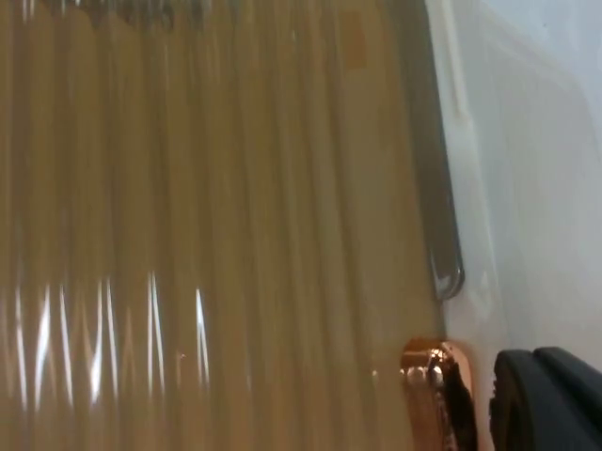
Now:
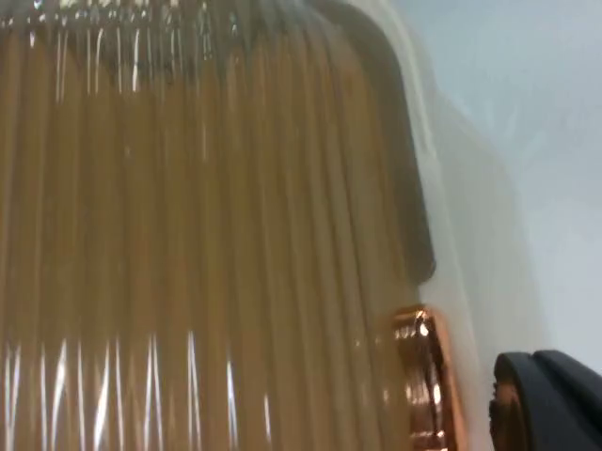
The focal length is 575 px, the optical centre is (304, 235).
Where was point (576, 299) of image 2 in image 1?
out of view
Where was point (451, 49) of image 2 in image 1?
out of view
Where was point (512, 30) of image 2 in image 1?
out of view
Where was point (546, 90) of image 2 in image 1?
out of view
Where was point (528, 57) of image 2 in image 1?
out of view
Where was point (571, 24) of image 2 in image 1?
out of view
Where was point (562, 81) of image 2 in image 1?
out of view
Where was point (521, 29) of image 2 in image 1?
out of view
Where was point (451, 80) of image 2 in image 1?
out of view
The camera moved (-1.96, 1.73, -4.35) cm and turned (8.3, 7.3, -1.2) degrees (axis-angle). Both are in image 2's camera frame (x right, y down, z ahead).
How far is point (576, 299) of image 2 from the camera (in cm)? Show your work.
In image 1: out of view, so can't triangulate
Estimated depth ≈ 27.4 cm
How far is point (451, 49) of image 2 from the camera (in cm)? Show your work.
In image 1: out of view, so can't triangulate
Estimated depth ≈ 34.5 cm
